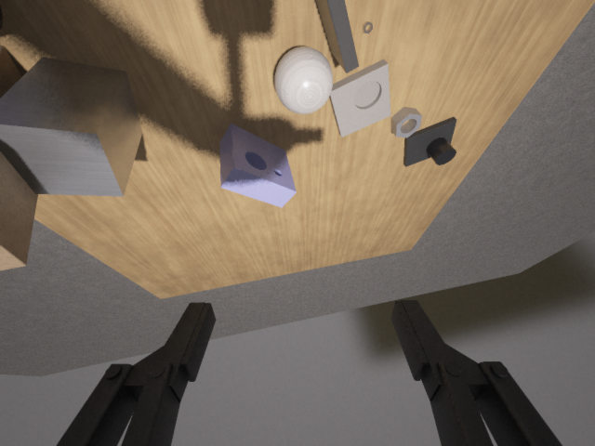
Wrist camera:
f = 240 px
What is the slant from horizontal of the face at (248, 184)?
0 deg
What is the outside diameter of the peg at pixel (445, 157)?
3.4 centimeters
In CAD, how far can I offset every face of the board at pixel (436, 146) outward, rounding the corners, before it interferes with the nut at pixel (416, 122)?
1.5 centimeters
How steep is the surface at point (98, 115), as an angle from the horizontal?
90 deg
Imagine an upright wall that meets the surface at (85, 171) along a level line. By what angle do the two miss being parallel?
90 deg
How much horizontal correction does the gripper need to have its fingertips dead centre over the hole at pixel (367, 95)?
15.7 centimeters
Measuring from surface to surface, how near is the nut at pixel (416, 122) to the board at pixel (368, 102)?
1.7 centimeters
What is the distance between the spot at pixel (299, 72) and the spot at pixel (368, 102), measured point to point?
13.8 centimeters
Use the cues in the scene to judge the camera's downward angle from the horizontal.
35 deg
